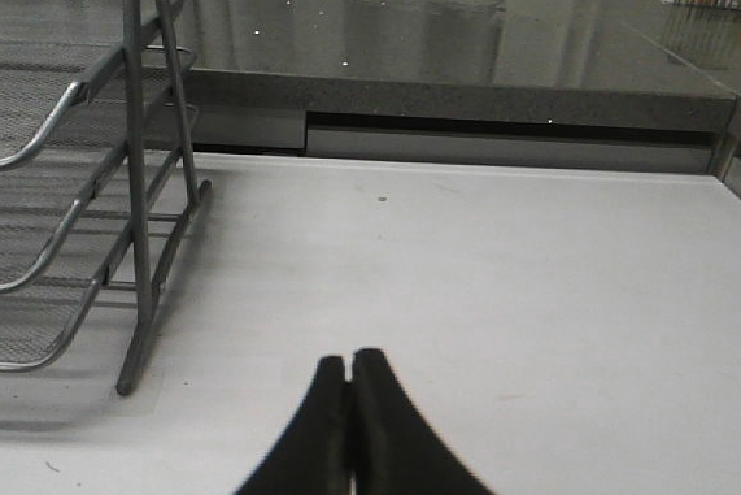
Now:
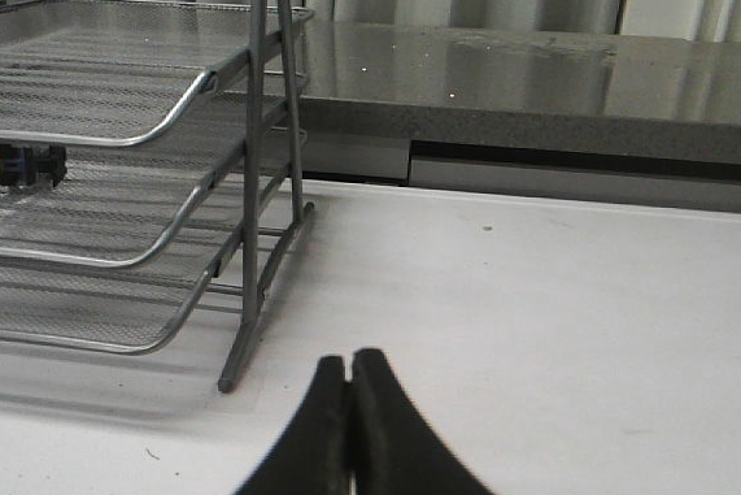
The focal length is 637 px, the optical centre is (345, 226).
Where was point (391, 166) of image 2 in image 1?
[288, 136]
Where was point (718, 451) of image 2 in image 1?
[578, 410]
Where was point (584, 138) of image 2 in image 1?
[471, 106]
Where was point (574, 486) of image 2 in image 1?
hidden
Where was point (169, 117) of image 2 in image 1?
[37, 137]
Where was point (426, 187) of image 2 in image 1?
[322, 157]
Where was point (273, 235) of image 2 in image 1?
[168, 221]
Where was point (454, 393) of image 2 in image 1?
hidden
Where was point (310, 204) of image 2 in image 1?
[207, 182]
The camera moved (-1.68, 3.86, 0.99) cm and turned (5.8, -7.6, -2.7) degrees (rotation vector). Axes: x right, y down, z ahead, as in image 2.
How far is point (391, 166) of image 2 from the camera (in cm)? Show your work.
In image 1: (288, 136)
Lens distortion: small
Corrected for the turn = (288, 136) rotated by (-5.8, 7.6, 2.7) degrees = (376, 201)
Parallax in y = 201 − 166 = 35 px
Pixels from centre = 201 − 226 = -25 px
Depth = (focal length × move down − pixels from centre × move ahead) ÷ parallax = (637 × 3.86 − (-25) × 0.99) ÷ 35 = (2458.82 − (-24.75)) ÷ 35 = 2483.57 ÷ 35 = 71.0 cm
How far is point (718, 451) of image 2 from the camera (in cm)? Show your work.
In image 1: (578, 410)
Lens distortion: small
Corrected for the turn = (578, 410) rotated by (-5.8, 7.6, 2.7) degrees = (679, 510)
Parallax in y = 510 − 451 = 59 px
Pixels from centre = 510 − 226 = 284 px
Depth = (focal length × move down − pixels from centre × move ahead) ÷ parallax = (637 × 3.86 − 284 × 0.99) ÷ 59 = (2458.82 − 281.16) ÷ 59 = 2177.66 ÷ 59 = 36.9 cm
